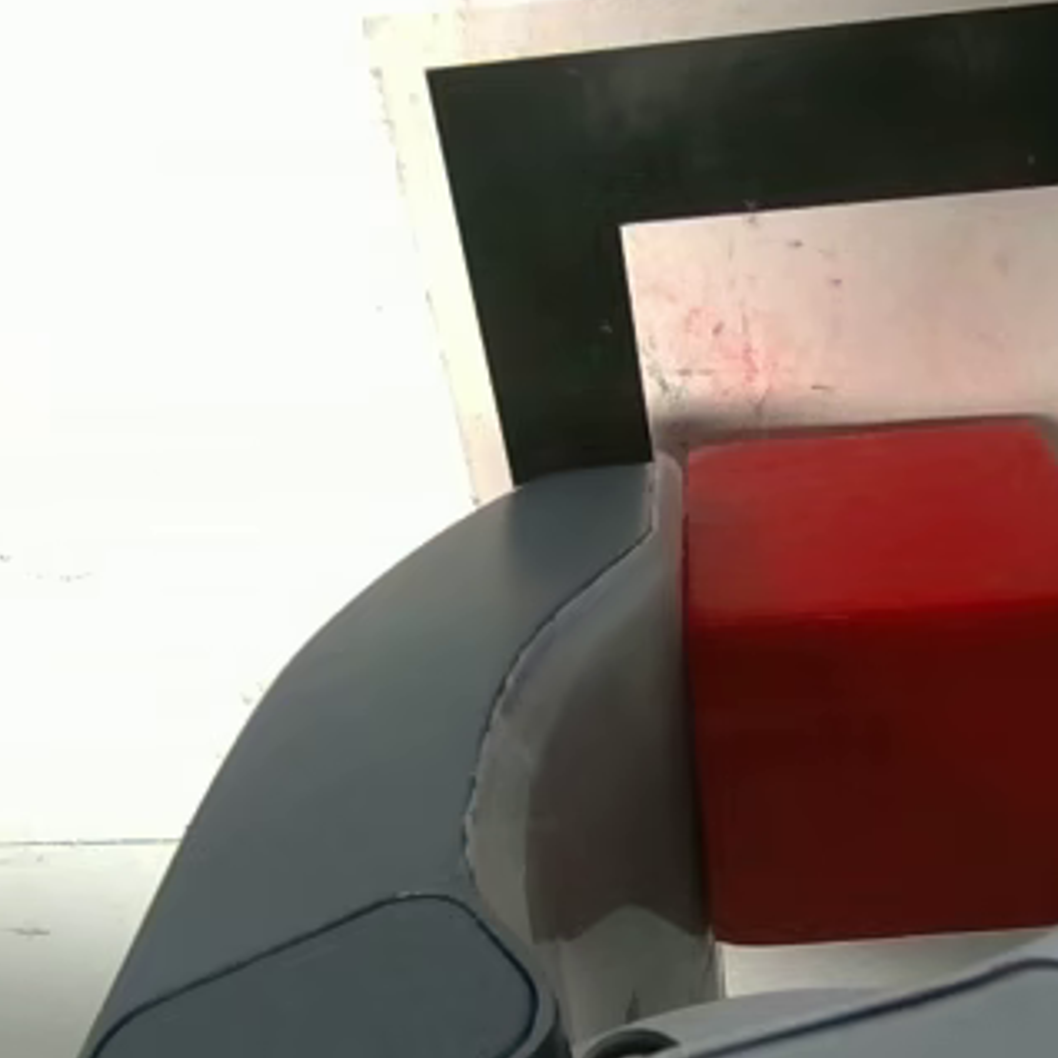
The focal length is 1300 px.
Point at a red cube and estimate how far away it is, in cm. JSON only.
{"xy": [899, 623], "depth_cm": 11.3}
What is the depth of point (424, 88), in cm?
13.6
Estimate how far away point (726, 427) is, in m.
0.157
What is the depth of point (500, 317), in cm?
15.0
